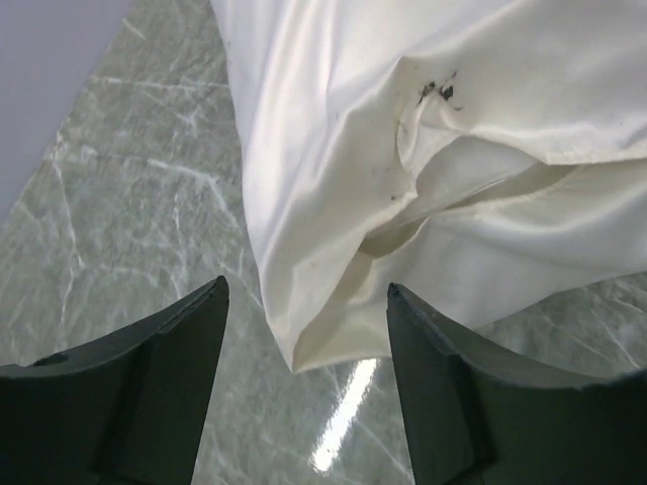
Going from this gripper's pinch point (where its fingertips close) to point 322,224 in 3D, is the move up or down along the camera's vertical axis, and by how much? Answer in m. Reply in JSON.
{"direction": "up", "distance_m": 0.031}

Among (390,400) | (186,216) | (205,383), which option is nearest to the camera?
(205,383)

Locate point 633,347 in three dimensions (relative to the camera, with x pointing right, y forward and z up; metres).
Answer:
(0.225, 0.283, -0.074)

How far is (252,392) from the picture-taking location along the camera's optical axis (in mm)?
356

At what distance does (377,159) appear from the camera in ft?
0.728

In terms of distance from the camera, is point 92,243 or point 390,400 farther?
point 92,243

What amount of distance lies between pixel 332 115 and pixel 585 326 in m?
0.245

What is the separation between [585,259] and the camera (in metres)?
0.260

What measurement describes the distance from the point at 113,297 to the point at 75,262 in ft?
0.250

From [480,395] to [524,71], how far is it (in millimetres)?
190

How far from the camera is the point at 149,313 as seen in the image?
0.407 meters

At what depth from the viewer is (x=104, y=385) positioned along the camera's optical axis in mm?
68

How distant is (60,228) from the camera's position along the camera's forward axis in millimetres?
473

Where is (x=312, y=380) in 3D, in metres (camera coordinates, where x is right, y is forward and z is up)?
(-0.008, 0.343, -0.118)

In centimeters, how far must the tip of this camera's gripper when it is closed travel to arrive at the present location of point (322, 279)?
13.5

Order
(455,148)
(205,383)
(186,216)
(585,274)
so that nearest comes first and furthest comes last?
1. (205,383)
2. (455,148)
3. (585,274)
4. (186,216)

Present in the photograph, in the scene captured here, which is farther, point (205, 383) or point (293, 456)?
point (293, 456)

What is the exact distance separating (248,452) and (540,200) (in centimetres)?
30.6

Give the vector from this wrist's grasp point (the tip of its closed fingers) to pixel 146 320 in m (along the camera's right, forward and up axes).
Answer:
(-0.039, -0.048, -0.002)

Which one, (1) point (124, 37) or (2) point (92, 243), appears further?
(1) point (124, 37)

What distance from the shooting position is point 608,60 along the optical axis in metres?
0.194

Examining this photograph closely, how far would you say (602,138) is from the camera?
0.215 metres

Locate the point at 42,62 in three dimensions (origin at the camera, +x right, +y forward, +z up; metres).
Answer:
(-0.343, 0.481, 0.225)

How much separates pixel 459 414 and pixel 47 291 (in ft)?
1.691

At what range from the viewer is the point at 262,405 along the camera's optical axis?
351 millimetres

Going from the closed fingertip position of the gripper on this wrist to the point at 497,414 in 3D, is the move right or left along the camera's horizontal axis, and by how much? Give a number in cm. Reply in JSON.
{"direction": "right", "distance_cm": 3.2}

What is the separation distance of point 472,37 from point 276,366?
11.43 inches
